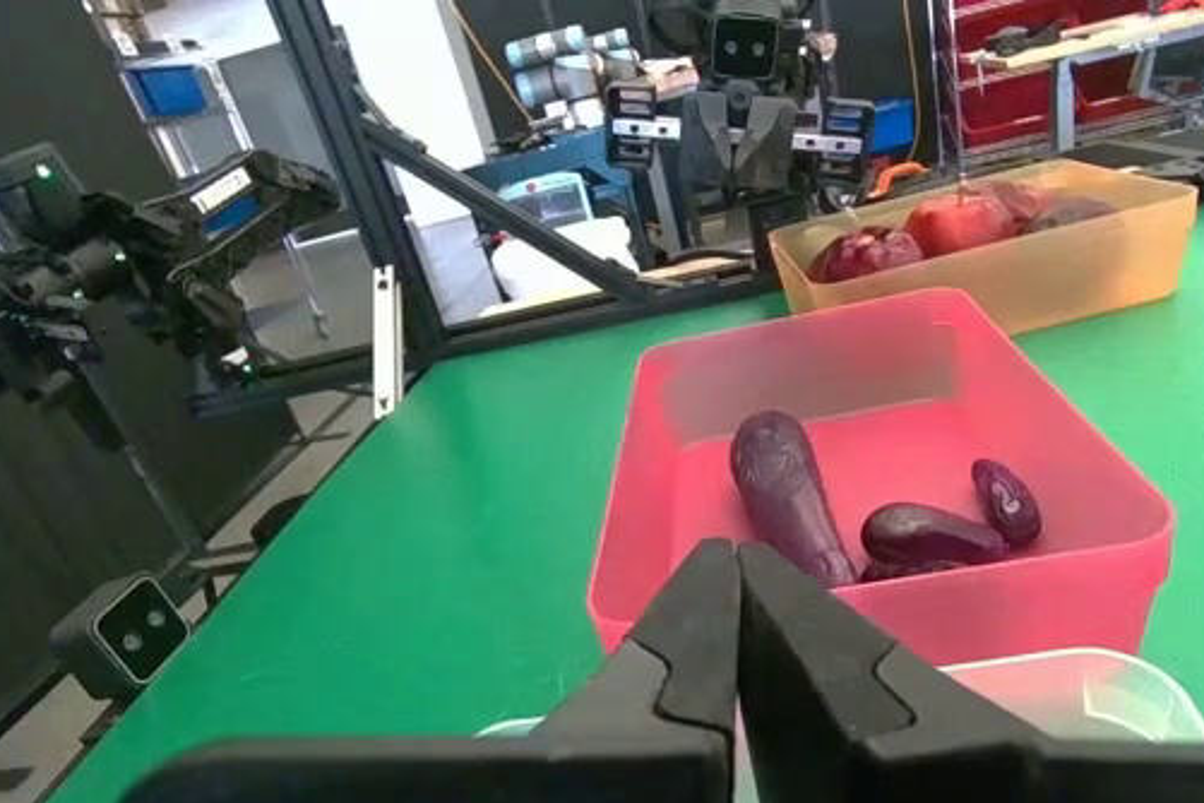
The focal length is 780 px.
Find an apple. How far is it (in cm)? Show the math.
Position in the image: (868, 251)
Endpoints: (810, 266), (912, 239)
Apparent size = sqrt((912 - 810)**2 + (266 - 239)**2) = 106 px
Actual size ~ 7.3 cm
Distance = focal length * actual size / apparent size = 780 * 7.3 / 106 = 53.7 cm
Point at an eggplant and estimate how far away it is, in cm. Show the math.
Position in the image: (777, 479)
Endpoints: (747, 518), (822, 492)
Apparent size = sqrt((822 - 747)**2 + (518 - 492)**2) = 79 px
Actual size ~ 3.6 cm
Distance = focal length * actual size / apparent size = 780 * 3.6 / 79 = 35.5 cm
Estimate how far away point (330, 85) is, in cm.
66.6
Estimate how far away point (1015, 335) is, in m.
0.52
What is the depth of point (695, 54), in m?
0.54
